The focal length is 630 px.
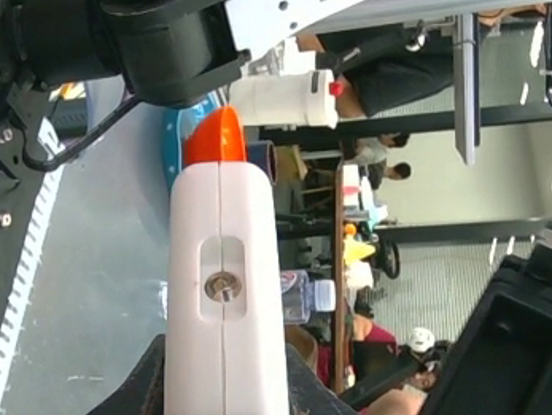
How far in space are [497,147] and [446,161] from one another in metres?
0.381

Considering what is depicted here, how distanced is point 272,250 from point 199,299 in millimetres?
14

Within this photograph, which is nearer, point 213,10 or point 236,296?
point 236,296

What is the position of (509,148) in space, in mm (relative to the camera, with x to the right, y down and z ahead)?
(1692, -419, 4685)

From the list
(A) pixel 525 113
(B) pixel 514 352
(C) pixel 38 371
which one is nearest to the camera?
(B) pixel 514 352

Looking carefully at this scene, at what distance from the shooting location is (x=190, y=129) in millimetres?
724

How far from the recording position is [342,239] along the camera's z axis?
2.919m

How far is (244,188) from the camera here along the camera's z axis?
97 millimetres

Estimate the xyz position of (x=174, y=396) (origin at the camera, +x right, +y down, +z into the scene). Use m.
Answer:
(-0.013, 0.025, 0.080)

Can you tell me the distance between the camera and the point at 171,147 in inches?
27.36

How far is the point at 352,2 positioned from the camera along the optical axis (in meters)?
0.431

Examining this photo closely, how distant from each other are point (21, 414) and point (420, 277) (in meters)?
3.842

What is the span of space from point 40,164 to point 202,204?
0.367 meters

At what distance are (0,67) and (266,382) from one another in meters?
0.384

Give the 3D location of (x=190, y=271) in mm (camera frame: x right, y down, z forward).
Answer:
(-12, 9, 88)

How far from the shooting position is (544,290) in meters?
0.174

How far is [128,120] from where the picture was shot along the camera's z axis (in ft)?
2.055

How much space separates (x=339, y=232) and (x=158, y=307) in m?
2.309

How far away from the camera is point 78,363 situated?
0.480 metres

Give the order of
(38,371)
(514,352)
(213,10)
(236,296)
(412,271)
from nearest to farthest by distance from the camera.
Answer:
(236,296), (514,352), (213,10), (38,371), (412,271)

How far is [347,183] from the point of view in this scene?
10.550ft

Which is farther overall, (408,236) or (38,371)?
(408,236)

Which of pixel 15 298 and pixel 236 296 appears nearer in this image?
pixel 236 296
